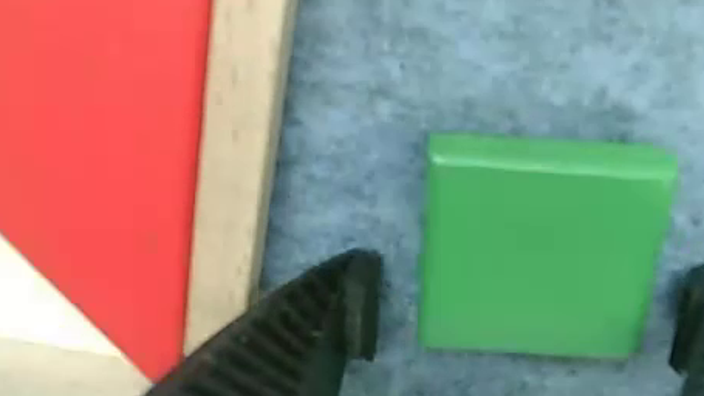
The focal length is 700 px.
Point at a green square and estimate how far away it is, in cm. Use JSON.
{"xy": [548, 229], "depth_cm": 10.1}
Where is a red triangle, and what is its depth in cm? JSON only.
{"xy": [59, 51], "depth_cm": 9.3}
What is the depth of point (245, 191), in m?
0.10
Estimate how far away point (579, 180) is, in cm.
9.8
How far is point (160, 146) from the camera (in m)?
0.10
